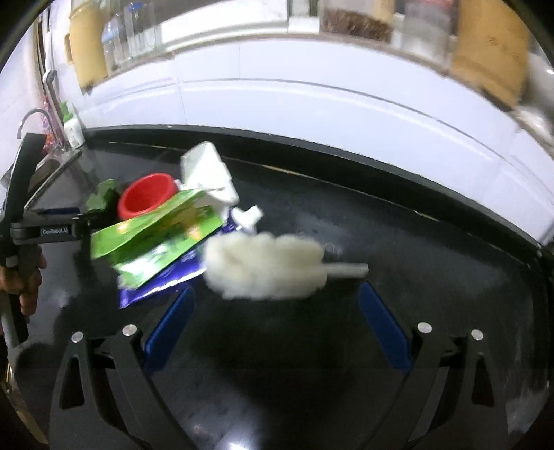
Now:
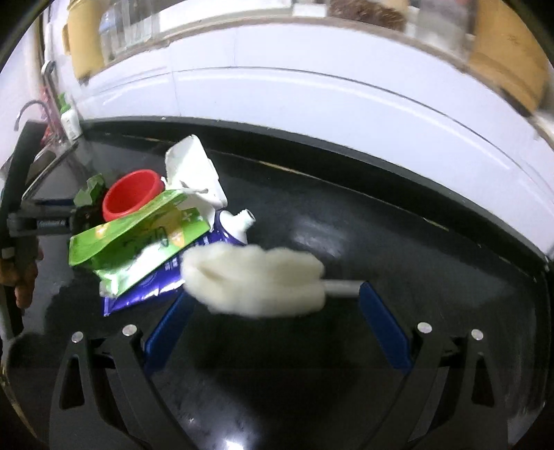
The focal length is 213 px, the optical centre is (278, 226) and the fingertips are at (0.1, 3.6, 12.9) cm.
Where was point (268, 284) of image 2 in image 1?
[278, 265]
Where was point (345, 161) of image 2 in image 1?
[341, 162]
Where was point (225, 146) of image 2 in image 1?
[230, 152]
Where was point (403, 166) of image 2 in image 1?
[395, 165]
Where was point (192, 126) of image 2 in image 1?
[198, 134]
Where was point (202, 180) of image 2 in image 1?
[216, 180]
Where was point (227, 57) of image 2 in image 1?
[231, 70]
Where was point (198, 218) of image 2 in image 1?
[213, 214]
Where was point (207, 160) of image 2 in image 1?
[221, 163]
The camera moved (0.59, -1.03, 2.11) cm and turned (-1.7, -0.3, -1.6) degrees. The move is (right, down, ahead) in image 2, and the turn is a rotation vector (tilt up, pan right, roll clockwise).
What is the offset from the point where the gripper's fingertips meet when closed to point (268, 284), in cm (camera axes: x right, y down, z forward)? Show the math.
In image 1: (278, 265)
Lens distortion: small
Without the rotation = (278, 265) rotated by (1.7, 0.3, 1.6) degrees = (278, 259)
Shift in y = 259 - 284 = -25 px
Pixels from centre = 259 - 226 = 33 px
Depth = (focal length * move down - pixels from centre * move ahead) / shift = (213 * (-1.03) - 33 * 2.11) / (-25) = (-219.39 - 69.63) / (-25) = -289.02 / (-25) = 11.6 cm
Right of the camera = (x - centre x) * depth / focal length = (268 - 278) * 11.6 / 213 = -0.5 cm
Down from the camera = (y - centre y) * depth / focal length = (284 - 226) * 11.6 / 213 = 3.2 cm
Offset = (right, down, depth) - fingertips = (-0.5, 3.2, 11.6) - (0.1, 3.6, 12.9) = (-0.6, -0.4, -1.3) cm
Between the fingers? yes
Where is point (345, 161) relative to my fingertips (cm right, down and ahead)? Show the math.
In image 1: (341, 162)
Lens distortion: small
Without the rotation = (341, 162) rotated by (1.7, 0.3, 1.6) degrees = (345, 157)
Shift in y = 157 - 161 = -4 px, too small to triangulate
Depth ~ 20.3 cm
Right of the camera ~ 6.8 cm
Down from the camera ~ -6.7 cm
Offset = (right, down, depth) - fingertips = (6.8, -6.7, 20.3) - (0.1, 3.6, 12.9) = (6.7, -10.3, 7.4) cm
Between the fingers? no
